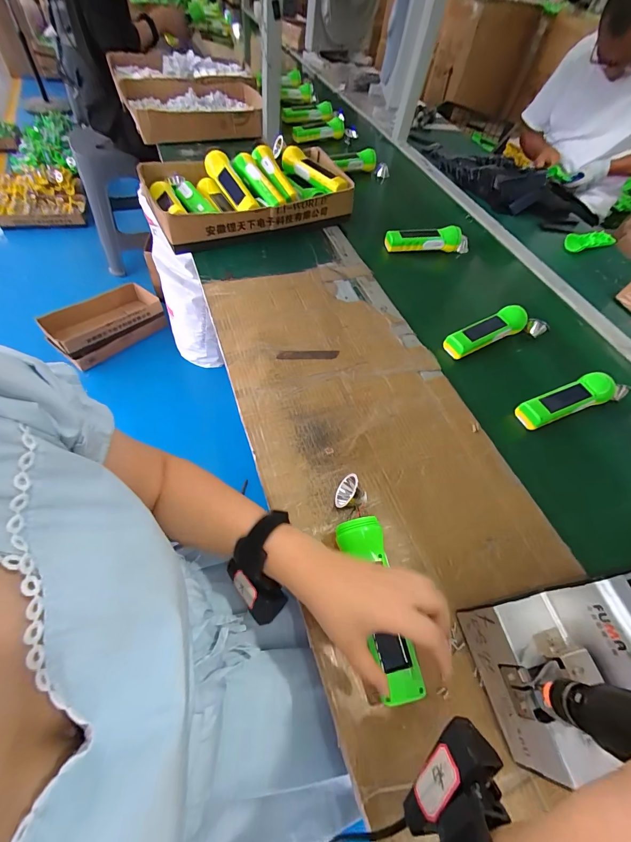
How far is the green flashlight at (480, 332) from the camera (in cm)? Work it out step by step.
Opposite edges: (446, 352), (526, 312)
Physical size: about 16.1 cm
Size in pixels = sqrt((526 - 446)^2 + (352 - 312)^2) = 89 px
Focal length: about 340 px
Distance = focal length * physical size / size in pixels = 340 * 16.1 / 89 = 61.5 cm
